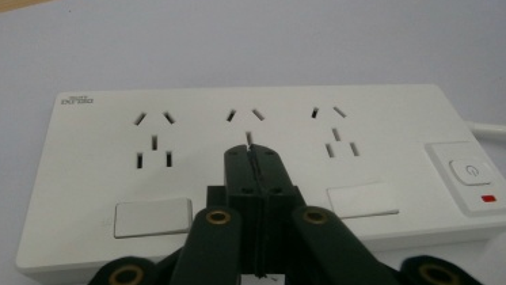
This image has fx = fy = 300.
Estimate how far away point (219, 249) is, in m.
0.062
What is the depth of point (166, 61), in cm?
19.9
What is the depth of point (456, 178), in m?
0.135
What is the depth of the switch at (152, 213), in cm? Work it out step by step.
Physical span ≈ 1.3 cm
Endpoints: (151, 201), (154, 235)
Apparent span = √((154 - 151)² + (235 - 201)²) = 34 px
Distance from the camera = focal length × physical span / apparent span = 300 × 1.3 / 34 = 11.5 cm
